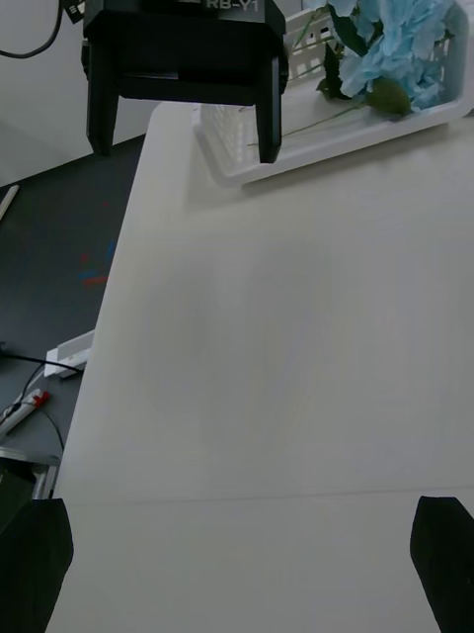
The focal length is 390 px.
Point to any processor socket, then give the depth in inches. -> not visible
